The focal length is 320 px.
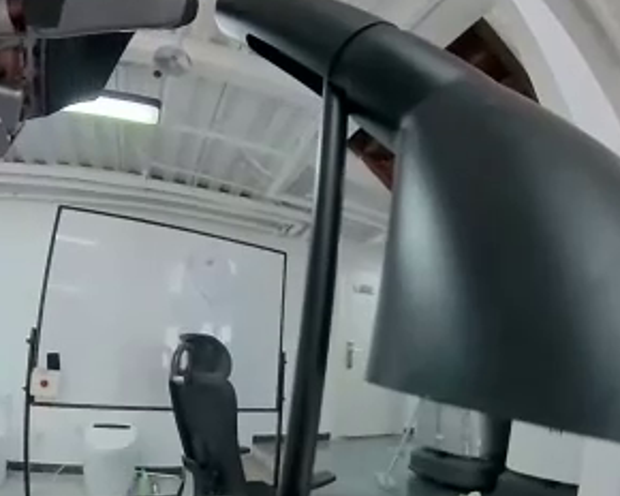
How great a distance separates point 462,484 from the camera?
1.595 m

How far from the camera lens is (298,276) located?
350.9 cm

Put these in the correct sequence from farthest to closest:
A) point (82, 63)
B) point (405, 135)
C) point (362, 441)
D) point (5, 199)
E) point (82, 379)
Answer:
point (362, 441) → point (5, 199) → point (82, 379) → point (82, 63) → point (405, 135)

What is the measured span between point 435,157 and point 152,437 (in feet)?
9.203

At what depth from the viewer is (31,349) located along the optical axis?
3.211 ft

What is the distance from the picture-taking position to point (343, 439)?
310.8cm

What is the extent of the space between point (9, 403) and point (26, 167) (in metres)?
1.943

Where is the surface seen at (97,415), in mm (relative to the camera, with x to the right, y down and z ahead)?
(-1665, 1232, 1946)

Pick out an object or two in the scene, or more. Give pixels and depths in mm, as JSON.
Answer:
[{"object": "stem", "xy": [317, 353], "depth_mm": 107}]

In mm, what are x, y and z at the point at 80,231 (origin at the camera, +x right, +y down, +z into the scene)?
(-1012, -124, 1267)

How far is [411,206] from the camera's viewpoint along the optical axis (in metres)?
0.098

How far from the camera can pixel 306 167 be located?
277.9 cm

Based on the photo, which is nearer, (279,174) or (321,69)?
(321,69)

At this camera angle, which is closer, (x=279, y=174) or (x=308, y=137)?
(x=308, y=137)

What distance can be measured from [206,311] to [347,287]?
2466mm

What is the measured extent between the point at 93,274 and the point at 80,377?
17.94 inches

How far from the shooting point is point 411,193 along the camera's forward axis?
0.329ft

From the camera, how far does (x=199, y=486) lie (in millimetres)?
912
